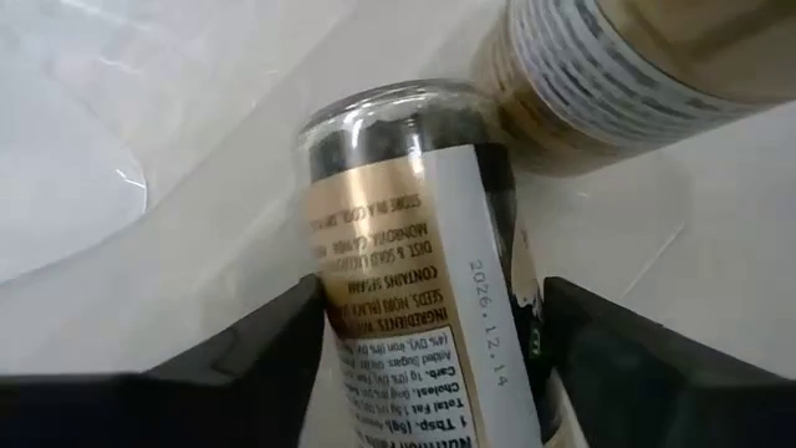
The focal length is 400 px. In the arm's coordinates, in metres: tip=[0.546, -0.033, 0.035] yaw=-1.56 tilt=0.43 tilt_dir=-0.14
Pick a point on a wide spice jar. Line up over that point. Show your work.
Wide spice jar: at (418, 237)
Going straight down, the gripper lands at: (438, 297)
Gap right in the image ≈ -0.007 m
Gap up in the image ≈ 0.015 m
Image right, in the arm's axes = (cos(yaw), sin(yaw)) = (cos(-1.56), sin(-1.56)) = (0.011, -1.000)
Image up, in the arm's axes = (-sin(yaw), cos(yaw)) = (1.000, 0.011)
Move = gap right × image right + gap up × image up = -0.007 × (0.011, -1.000) + 0.015 × (1.000, 0.011) = (0.015, 0.007) m
Target = tip + move = (0.546, -0.033) + (0.015, 0.007) = (0.561, -0.026) m
Distance to move = √(0.015² + 0.007²) = 0.017 m
Lined up before moving (within 0.02 m)? 0.017 < 0.02, so yes
